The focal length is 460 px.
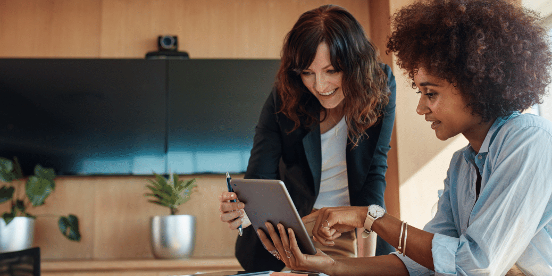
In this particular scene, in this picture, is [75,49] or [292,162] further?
[75,49]

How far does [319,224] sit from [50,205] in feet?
8.84

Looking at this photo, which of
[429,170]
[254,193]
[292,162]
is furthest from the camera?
[429,170]

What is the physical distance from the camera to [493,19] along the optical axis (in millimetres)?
975

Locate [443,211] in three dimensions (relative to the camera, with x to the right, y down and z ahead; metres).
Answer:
(0.44, 0.20, 1.21)

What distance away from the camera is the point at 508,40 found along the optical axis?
960 mm

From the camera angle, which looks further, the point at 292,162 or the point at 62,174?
the point at 62,174

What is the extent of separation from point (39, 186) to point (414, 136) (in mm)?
2307

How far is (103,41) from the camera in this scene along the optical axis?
3422 mm

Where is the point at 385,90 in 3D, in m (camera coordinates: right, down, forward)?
(0.38, -0.16, 1.59)

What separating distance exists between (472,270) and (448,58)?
455 mm

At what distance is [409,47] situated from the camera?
1.15 metres

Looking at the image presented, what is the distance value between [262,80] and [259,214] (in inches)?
86.5

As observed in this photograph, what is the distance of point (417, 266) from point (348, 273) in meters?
0.16

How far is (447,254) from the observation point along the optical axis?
2.94ft

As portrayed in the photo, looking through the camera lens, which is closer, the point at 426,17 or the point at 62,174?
the point at 426,17

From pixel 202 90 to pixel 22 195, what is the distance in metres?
1.40

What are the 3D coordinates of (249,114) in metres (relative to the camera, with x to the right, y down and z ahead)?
(-0.19, -0.17, 3.28)

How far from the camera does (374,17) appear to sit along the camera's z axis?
3.43m

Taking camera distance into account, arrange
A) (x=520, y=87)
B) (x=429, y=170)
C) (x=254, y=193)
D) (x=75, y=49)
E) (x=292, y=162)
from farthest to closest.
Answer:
(x=75, y=49) > (x=429, y=170) > (x=292, y=162) > (x=254, y=193) > (x=520, y=87)

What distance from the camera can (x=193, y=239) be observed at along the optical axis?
291 cm

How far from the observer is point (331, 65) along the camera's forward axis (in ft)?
4.93

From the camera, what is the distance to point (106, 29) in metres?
3.44
